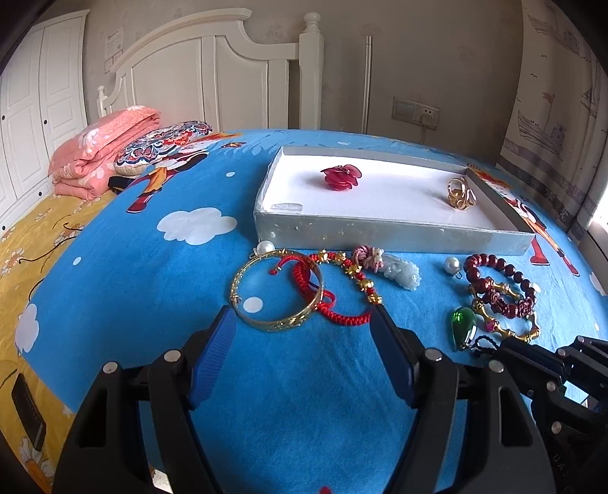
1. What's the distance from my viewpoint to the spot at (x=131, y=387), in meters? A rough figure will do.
0.06 m
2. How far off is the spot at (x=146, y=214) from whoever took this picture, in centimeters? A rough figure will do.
23 cm
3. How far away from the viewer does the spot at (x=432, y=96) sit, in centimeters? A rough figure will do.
61 cm
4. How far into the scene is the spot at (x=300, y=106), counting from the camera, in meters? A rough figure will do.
0.74 m
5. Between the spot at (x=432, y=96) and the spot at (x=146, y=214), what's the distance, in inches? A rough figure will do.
36 in
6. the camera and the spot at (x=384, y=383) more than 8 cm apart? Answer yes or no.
yes
